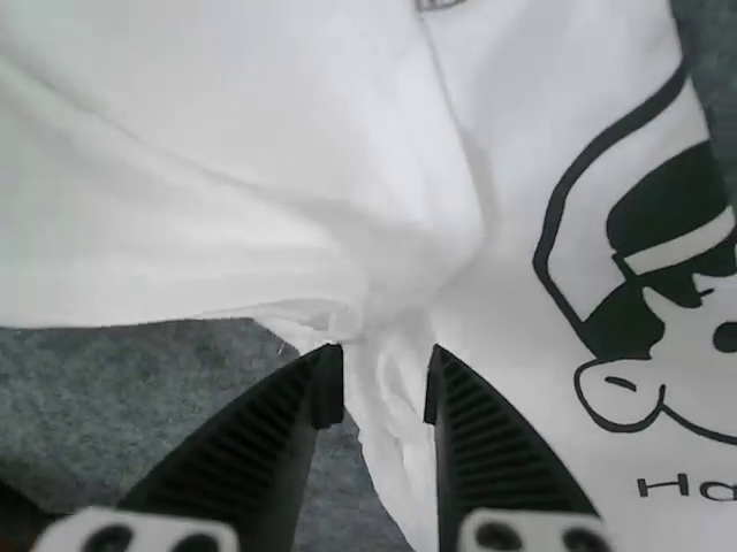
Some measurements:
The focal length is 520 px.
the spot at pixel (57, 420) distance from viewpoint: 20.3 centimetres
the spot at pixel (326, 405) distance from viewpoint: 11.8 centimetres
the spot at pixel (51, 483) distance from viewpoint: 22.5 centimetres
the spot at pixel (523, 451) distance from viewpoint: 9.3 centimetres
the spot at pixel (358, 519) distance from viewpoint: 22.5 centimetres
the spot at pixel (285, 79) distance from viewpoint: 12.3 centimetres
